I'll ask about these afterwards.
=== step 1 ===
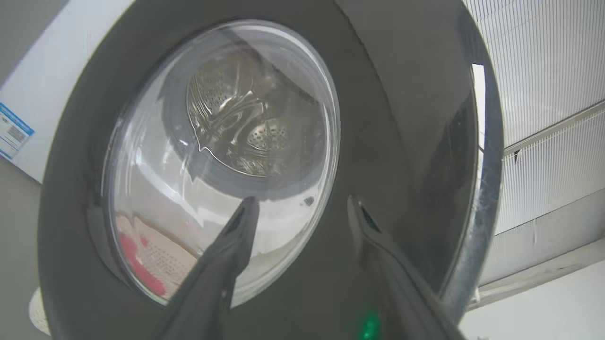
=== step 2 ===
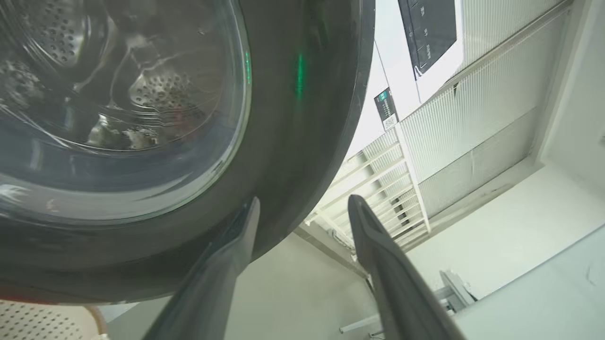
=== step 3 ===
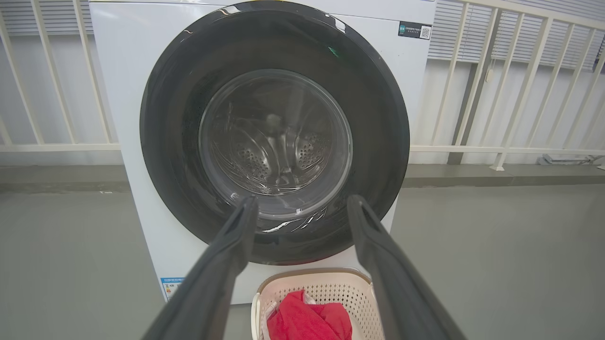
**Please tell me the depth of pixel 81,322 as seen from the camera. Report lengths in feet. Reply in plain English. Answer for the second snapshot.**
1.2 feet, roughly.

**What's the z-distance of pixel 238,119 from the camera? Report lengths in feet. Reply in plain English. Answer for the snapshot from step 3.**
1.6 feet or so.

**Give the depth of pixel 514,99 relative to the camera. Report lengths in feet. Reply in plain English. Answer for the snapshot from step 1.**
About 4.6 feet.

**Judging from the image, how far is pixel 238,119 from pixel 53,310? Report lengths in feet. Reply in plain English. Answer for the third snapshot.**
It's about 2.3 feet.

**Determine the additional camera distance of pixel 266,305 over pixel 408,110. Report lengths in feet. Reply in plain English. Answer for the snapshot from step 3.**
Depth difference is 0.4 feet.

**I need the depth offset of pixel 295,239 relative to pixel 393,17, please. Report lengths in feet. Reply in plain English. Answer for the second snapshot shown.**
Something like 5.1 feet.

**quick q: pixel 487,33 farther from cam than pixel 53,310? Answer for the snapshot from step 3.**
Yes

